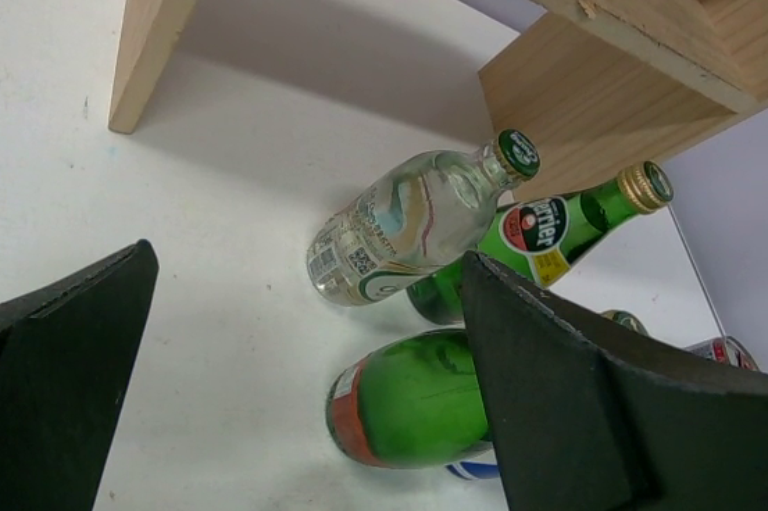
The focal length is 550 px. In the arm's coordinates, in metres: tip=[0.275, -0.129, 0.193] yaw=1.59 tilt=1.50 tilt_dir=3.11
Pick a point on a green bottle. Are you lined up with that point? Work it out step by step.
Green bottle: pixel (404, 407)
Going straight down, the gripper lands at: (124, 398)
Offset right in the picture ≈ 0.118 m
Offset up in the picture ≈ -0.003 m
Picture right, in the arm's axes = (cos(yaw), sin(yaw)) = (cos(1.59), sin(1.59)) = (-0.019, 1.000)
Picture up, in the arm's axes = (-sin(yaw), cos(yaw)) = (-1.000, -0.019)
Move = offset right · picture right + offset up · picture up = 0.118 · (-0.019, 1.000) + (-0.003) · (-1.000, -0.019) = (0.001, 0.118) m
Goal = tip + move = (0.275, -0.129) + (0.001, 0.118) = (0.276, -0.011) m
Length of the move = √(0.001² + 0.118²) = 0.118 m
Lined up (within 0.02 m)? 0.118 ≥ 0.02, so no
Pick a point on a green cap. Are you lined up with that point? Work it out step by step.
Green cap: pixel (515, 150)
Going straight down, the gripper lands at: (124, 398)
Offset right in the picture ≈ 0.119 m
Offset up in the picture ≈ 0.098 m
Picture right, in the arm's axes = (cos(yaw), sin(yaw)) = (cos(1.59), sin(1.59)) = (-0.019, 1.000)
Picture up, in the arm's axes = (-sin(yaw), cos(yaw)) = (-1.000, -0.019)
Move = offset right · picture right + offset up · picture up = 0.119 · (-0.019, 1.000) + 0.098 · (-1.000, -0.019) = (-0.100, 0.117) m
Goal = tip + move = (0.275, -0.129) + (-0.100, 0.117) = (0.175, -0.012) m
Length of the move = √((-0.100)² + 0.117²) = 0.154 m
Lined up (within 0.02 m)? 0.154 ≥ 0.02, so no
